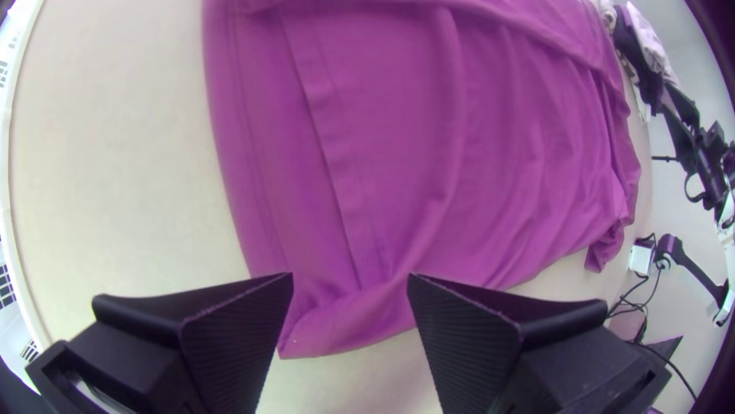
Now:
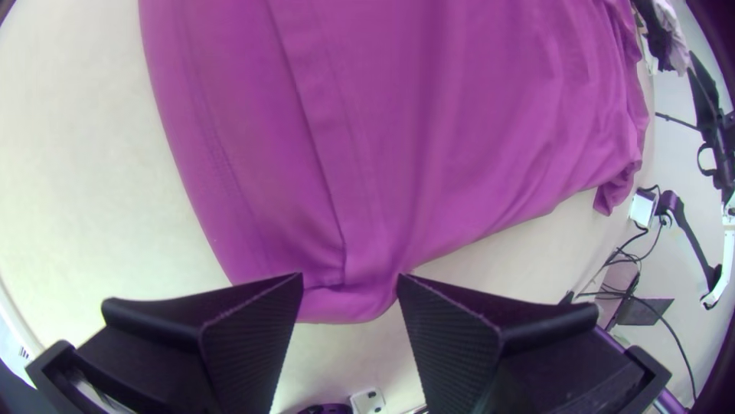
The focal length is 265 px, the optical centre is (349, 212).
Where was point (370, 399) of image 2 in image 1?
out of view
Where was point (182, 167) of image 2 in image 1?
[245, 237]
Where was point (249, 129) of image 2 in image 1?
[299, 216]
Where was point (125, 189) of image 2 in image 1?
[192, 246]
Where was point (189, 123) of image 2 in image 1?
[253, 205]
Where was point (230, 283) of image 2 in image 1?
hidden
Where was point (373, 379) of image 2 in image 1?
out of view
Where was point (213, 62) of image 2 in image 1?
[274, 162]
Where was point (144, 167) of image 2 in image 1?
[212, 232]
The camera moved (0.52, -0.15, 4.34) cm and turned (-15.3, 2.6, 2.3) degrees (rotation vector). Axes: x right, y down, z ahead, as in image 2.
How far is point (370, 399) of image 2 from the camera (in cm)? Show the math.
Match in image 1: out of view, so can't triangulate
Depth ≈ 19.0 cm
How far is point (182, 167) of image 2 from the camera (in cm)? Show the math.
Match in image 1: (245, 237)
Lens distortion: too large to triangulate
Depth ≈ 9.6 cm
